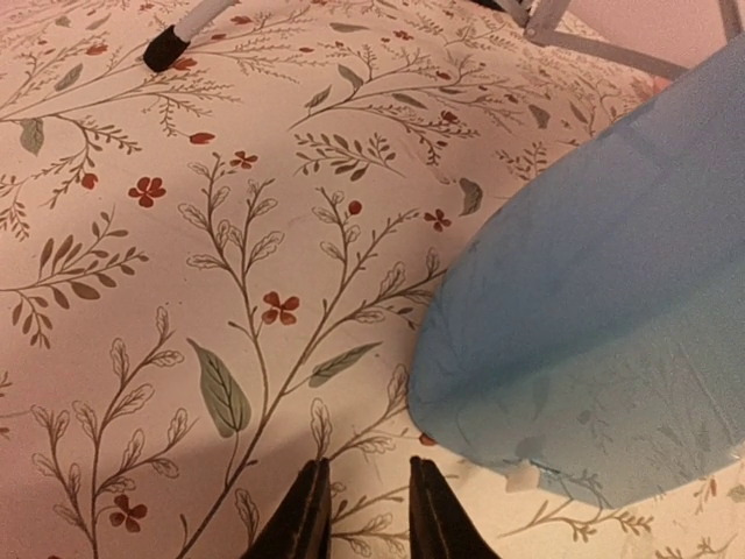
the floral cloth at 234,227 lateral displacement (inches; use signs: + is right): -2.1
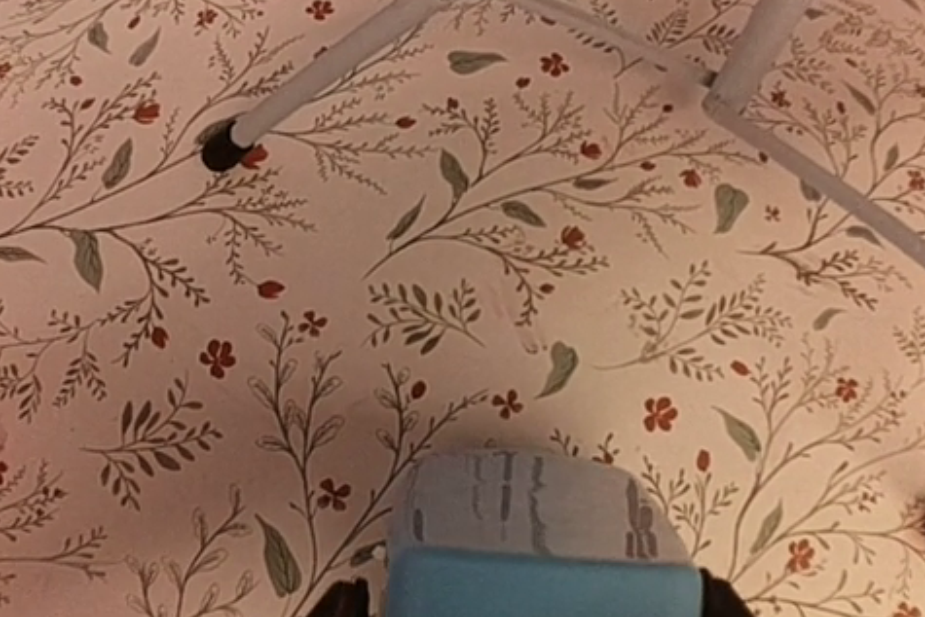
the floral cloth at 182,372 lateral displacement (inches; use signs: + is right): -6.0
